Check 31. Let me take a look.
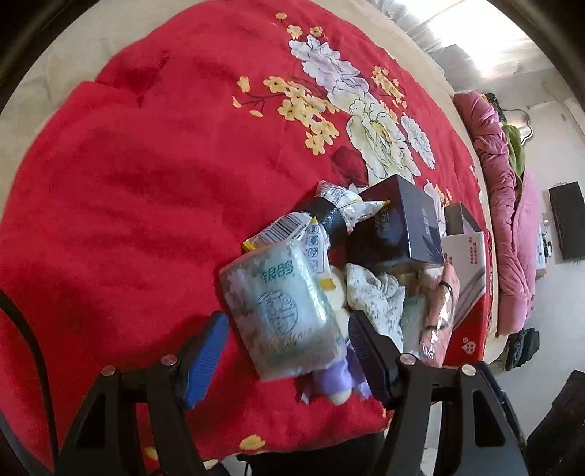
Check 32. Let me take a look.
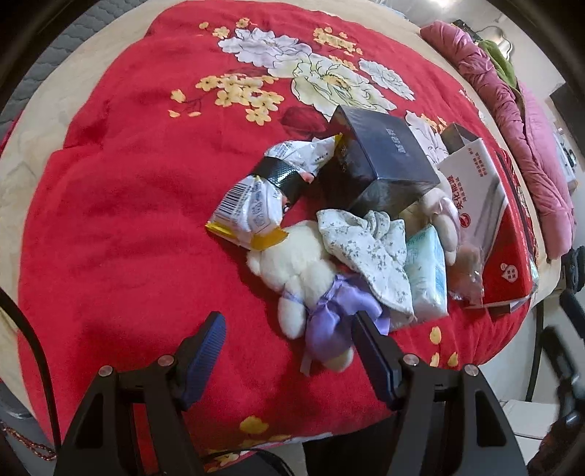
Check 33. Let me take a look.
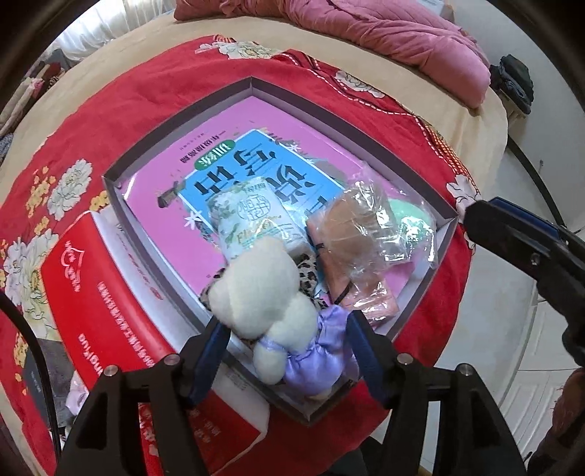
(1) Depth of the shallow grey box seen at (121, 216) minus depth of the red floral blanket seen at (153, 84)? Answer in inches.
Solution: -3.6
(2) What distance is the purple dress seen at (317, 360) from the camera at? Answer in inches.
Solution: 4.3
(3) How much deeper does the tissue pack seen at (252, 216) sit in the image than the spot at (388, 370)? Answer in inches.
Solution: 3.4
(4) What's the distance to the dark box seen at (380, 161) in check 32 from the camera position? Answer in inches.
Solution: 5.2
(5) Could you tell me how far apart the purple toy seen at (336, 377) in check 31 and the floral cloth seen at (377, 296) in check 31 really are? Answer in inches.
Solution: 2.6
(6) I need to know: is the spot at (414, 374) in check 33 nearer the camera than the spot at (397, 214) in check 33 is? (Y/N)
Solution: Y
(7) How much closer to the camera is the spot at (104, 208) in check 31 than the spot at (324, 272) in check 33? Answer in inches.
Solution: 2.8
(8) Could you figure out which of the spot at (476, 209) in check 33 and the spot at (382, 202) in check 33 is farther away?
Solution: spot at (382, 202) in check 33
